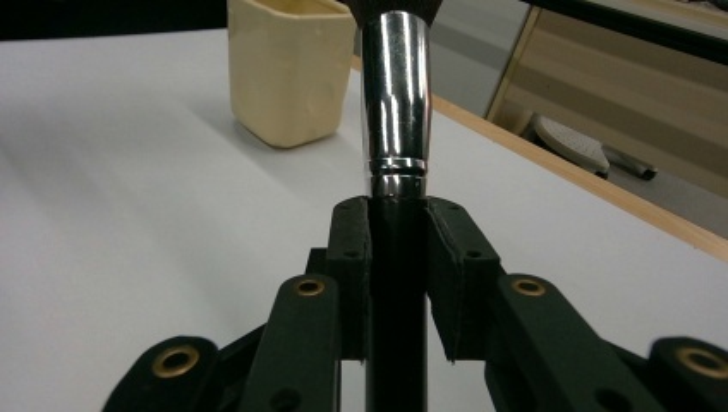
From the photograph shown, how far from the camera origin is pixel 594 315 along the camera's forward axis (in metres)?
0.241

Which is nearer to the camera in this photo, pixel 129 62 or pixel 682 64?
pixel 129 62

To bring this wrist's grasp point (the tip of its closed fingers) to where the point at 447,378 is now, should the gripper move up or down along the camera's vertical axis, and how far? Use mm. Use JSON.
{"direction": "down", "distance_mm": 81}

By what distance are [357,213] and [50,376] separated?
16.2 cm

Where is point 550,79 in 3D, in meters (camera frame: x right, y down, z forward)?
(0.655, -0.441, 1.300)

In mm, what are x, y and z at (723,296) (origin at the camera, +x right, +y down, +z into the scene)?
(272, 68, 281)

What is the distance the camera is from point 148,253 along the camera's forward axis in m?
0.212

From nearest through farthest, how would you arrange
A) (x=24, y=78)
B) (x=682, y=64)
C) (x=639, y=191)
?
(x=24, y=78)
(x=682, y=64)
(x=639, y=191)

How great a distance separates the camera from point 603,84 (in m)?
1.199

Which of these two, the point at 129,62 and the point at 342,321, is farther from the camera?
the point at 129,62

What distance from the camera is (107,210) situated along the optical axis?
0.758 ft

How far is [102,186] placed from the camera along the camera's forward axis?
9.68 inches

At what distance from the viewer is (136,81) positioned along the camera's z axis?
1.204 feet

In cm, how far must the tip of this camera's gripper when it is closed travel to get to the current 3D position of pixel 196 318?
12.9

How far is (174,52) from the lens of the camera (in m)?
0.441

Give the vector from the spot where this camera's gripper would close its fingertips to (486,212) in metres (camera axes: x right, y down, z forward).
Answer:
(0.093, -0.001, 0.196)

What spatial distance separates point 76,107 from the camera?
312 mm

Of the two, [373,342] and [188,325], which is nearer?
[373,342]

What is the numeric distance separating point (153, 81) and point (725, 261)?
55.1 centimetres

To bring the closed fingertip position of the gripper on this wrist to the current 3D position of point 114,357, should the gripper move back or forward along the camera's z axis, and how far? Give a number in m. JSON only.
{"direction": "forward", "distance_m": 0.053}

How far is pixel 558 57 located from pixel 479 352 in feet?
4.721

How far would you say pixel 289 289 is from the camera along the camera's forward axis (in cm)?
6.6

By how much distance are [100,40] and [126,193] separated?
29.6 cm

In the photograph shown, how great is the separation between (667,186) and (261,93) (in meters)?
2.155

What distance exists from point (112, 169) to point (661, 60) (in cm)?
138.5

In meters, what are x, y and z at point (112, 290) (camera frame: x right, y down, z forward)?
(-0.129, 0.044, 0.190)

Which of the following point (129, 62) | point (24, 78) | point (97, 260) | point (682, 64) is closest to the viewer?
point (97, 260)
